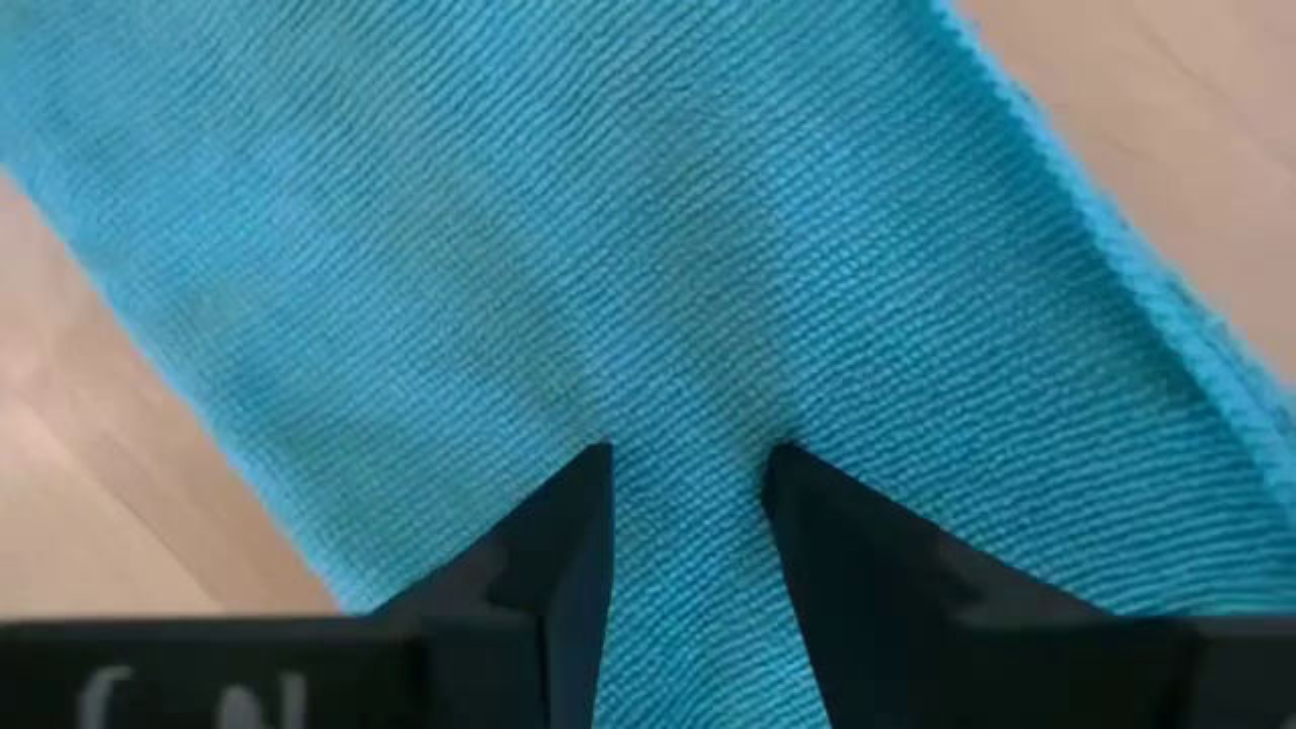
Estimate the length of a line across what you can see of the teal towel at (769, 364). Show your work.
Physical size ≈ 19.2 cm
Endpoints: (156, 364), (1252, 364)
Apparent size = 1252 − 156 = 1096 px
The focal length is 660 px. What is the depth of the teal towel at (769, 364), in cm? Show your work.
Depth = focal length × physical size ÷ apparent size = 660 × 19.2 ÷ 1096 = 11.6 cm
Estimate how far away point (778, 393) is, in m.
0.110
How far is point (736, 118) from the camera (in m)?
0.105
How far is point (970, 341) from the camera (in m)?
0.104
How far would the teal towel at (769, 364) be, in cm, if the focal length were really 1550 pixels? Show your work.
Depth = focal length × physical size ÷ apparent size = 1550 × 19.2 ÷ 1096 = 27.2 cm
